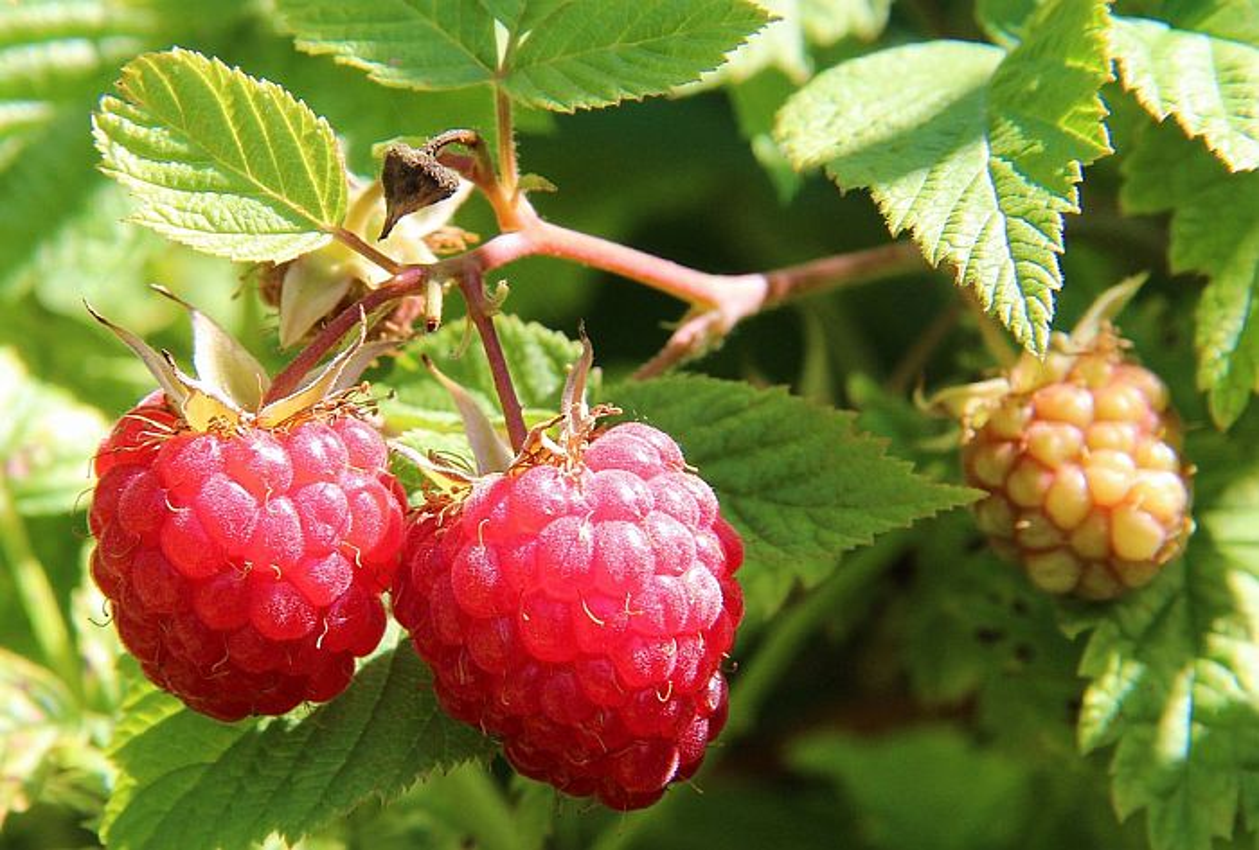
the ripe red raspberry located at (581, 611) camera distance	13 centimetres
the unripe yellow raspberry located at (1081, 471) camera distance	16 centimetres
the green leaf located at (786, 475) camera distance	15 centimetres
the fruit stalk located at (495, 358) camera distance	14 centimetres
